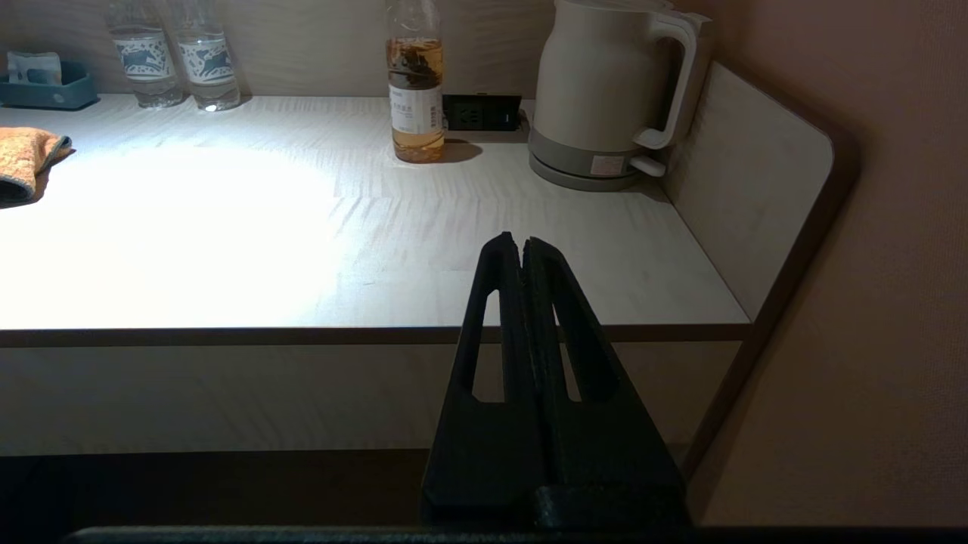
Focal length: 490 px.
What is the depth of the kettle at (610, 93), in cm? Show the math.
True size ≈ 16.8 cm
Opposite edges: (537, 82), (695, 106)
Size in the image = √((695 - 537)² + (106 - 82)²) = 160 px
Depth = focal length · true size / size in the image = 490 · 16.8 / 160 = 51.5 cm
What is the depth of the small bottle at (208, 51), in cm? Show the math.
True size ≈ 6.2 cm
Opposite edges: (182, 59), (227, 47)
Size in the image = √((227 - 182)² + (59 - 47)²) = 47 px
Depth = focal length · true size / size in the image = 490 · 6.2 / 47 = 64.6 cm
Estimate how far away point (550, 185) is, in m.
0.563
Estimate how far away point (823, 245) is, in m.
0.360
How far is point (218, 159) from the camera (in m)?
0.587
